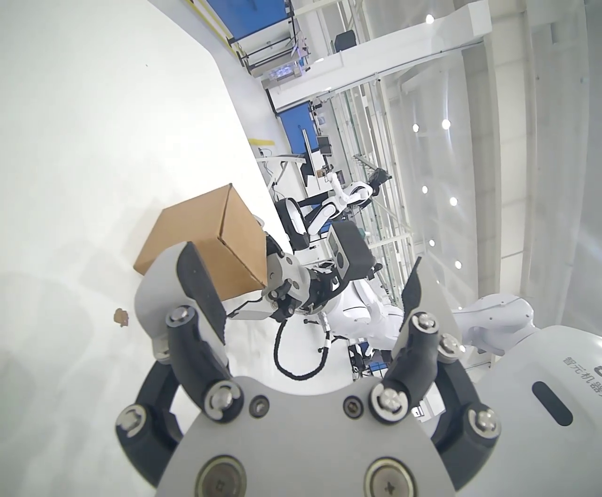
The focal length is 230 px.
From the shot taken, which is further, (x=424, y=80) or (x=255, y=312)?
(x=424, y=80)

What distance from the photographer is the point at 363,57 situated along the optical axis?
397.5 cm

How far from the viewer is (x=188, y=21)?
6.939 ft

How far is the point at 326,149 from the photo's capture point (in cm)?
447.3

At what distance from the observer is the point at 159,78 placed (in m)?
0.290

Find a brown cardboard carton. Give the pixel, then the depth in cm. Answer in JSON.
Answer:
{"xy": [207, 235], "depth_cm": 18.3}

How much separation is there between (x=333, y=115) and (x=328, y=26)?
70.02 inches

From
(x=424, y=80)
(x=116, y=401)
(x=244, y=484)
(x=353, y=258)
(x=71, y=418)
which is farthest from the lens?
(x=424, y=80)

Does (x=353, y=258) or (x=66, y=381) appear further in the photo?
(x=353, y=258)

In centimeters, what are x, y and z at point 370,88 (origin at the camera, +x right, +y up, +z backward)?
(148.9, 381.6, -524.2)

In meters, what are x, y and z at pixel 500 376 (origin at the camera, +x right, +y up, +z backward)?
(0.331, -0.221, -0.362)

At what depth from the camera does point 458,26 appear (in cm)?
313.9

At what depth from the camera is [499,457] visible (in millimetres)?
285

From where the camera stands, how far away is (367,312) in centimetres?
38.6

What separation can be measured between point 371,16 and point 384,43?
1.315m

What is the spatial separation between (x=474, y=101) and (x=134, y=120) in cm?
540.7

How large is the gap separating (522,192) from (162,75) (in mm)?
5334

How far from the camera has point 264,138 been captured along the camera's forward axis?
3785 mm

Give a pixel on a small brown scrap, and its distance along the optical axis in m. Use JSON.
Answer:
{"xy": [121, 318], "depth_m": 0.158}
